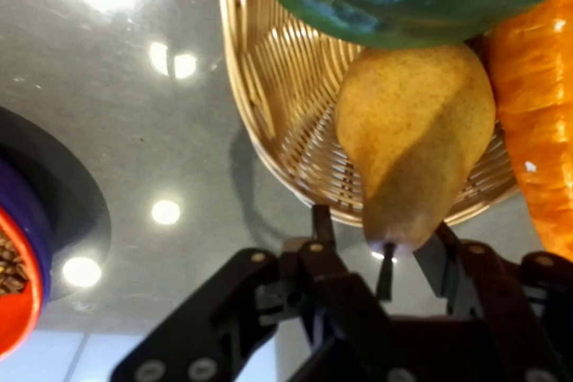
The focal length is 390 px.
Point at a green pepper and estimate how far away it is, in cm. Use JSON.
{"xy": [406, 21], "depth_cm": 12.5}
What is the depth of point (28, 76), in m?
0.189
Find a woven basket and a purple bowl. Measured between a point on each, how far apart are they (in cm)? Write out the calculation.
Woven basket: pixel (246, 101), depth ≈ 14.8 cm
Purple bowl: pixel (8, 188), depth ≈ 18.2 cm
Difference across the image ≈ 12.1 cm
Depth difference = 18.2 - 14.8 = 3.4 cm
Straight-line distance = √(difference across the image² + depth difference²) = √(12.1² + 3.4²) = 12.6 cm
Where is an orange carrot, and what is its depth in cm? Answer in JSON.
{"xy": [544, 132], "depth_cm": 13.9}
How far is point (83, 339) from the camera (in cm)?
28.1
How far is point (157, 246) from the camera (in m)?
0.246
